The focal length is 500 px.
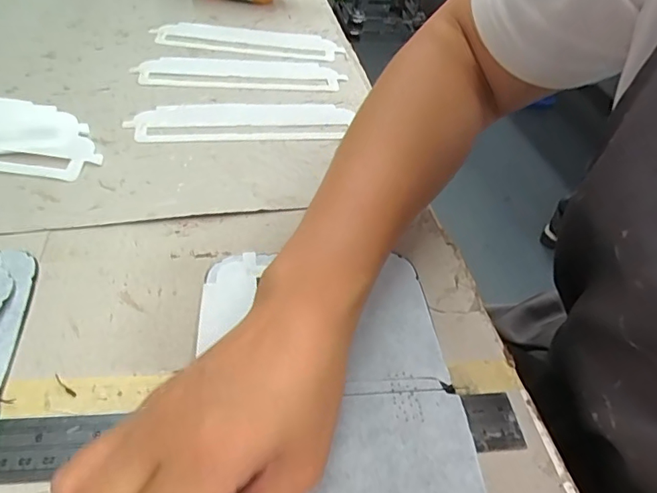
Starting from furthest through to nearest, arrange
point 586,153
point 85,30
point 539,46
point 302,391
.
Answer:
1. point 586,153
2. point 85,30
3. point 539,46
4. point 302,391

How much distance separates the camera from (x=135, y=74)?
429mm

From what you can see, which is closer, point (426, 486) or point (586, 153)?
point (426, 486)

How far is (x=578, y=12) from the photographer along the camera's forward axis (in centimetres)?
24.4

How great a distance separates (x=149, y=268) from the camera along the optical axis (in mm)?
294

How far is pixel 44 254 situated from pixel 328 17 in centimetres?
40.0

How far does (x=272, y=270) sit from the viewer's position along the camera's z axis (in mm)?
240

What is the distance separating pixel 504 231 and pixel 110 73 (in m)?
1.181

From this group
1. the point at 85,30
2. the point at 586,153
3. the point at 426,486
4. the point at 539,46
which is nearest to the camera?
the point at 426,486

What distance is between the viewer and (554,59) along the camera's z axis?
26.7 cm

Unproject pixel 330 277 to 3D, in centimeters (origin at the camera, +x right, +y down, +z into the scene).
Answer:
(0.1, 1.4, 22.7)

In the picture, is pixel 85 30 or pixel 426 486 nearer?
pixel 426 486

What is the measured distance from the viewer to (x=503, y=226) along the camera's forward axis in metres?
1.383

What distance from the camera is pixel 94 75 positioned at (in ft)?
1.386

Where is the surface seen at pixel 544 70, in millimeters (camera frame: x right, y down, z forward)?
(117, -95, 275)

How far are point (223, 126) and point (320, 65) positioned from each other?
0.136 metres

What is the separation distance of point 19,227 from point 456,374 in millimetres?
276

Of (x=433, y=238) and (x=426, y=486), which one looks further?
(x=433, y=238)

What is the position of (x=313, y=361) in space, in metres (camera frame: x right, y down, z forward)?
(-0.006, 0.046, 0.198)

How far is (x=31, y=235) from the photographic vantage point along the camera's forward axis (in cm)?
29.7

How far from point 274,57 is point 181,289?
28.1cm

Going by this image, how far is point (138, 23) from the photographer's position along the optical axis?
501mm

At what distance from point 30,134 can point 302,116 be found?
207 millimetres
